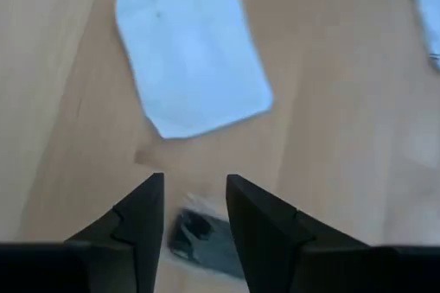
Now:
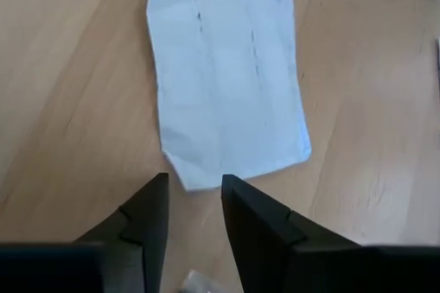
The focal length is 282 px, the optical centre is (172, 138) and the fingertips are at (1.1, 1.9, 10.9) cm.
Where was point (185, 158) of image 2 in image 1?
[165, 119]
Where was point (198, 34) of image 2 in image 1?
[162, 27]
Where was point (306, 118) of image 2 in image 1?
[265, 74]
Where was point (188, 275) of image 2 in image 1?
[186, 194]
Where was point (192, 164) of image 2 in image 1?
[170, 122]
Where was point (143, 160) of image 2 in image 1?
[134, 126]
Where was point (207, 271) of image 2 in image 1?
[201, 193]
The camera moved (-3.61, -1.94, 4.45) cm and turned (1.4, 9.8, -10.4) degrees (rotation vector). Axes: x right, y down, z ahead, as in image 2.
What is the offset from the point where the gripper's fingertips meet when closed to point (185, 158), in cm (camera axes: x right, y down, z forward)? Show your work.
Match in image 1: (165, 119)
Lens distortion: small
Without the rotation = (165, 119) rotated by (-1.4, -9.8, 10.4) degrees = (119, 120)
Parallax in x = 119 - 185 = -66 px
Pixels from centre = 119 - 172 = -53 px
Depth = (focal length * move right - pixels from centre * move ahead) / parallax = (282 * (-3.61) - (-53) * 4.45) / (-66) = (-1018.02 - (-235.85)) / (-66) = -782.17 / (-66) = 11.9 cm
Right of the camera = (x - centre x) * depth / focal length = (185 - 172) * 11.9 / 282 = 0.5 cm
Down from the camera = (y - centre y) * depth / focal length = (158 - 138) * 11.9 / 282 = 0.8 cm
From the fingertips = (right, down, depth) - fingertips = (0.5, 0.8, 11.9) - (1.1, 1.9, 10.9) = (-0.6, -1.1, 1.0) cm
Would closing now pinch that exact spot? maybe
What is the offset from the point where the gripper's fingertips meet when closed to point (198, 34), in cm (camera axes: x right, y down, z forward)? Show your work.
Match in image 1: (162, 27)
Lens distortion: small
Without the rotation = (162, 27) rotated by (-1.4, -9.8, 10.4) degrees = (133, 29)
Parallax in x = 133 - 198 = -65 px
Pixels from centre = 133 - 172 = -39 px
Depth = (focal length * move right - pixels from centre * move ahead) / parallax = (282 * (-3.61) - (-39) * 4.45) / (-65) = (-1018.02 - (-173.55)) / (-65) = -844.47 / (-65) = 13.0 cm
Right of the camera = (x - centre x) * depth / focal length = (198 - 172) * 13.0 / 282 = 1.2 cm
Down from the camera = (y - centre y) * depth / focal length = (34 - 138) * 13.0 / 282 = -4.8 cm
From the fingertips = (right, down, depth) - fingertips = (1.2, -4.8, 13.0) - (1.1, 1.9, 10.9) = (0.1, -6.7, 2.1) cm
Would closing now pinch that exact spot? no
